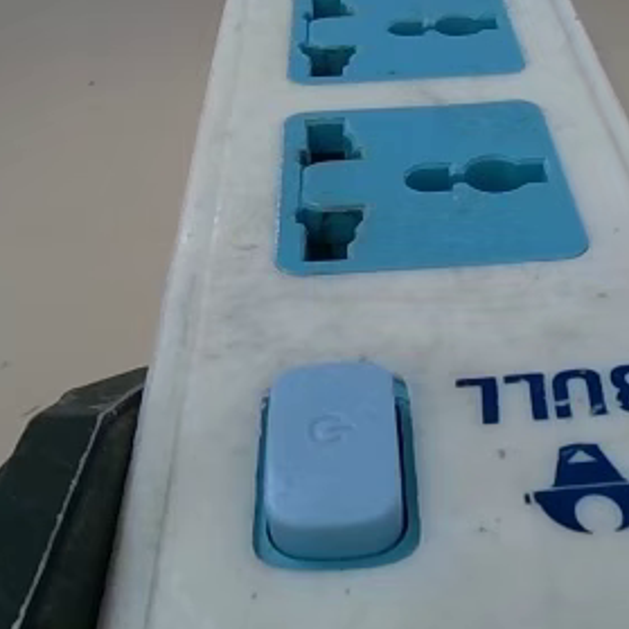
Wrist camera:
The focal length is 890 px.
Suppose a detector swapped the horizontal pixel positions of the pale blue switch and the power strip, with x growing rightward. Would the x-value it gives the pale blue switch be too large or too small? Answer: Too large.
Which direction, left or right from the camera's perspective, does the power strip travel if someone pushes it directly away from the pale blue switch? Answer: Right.
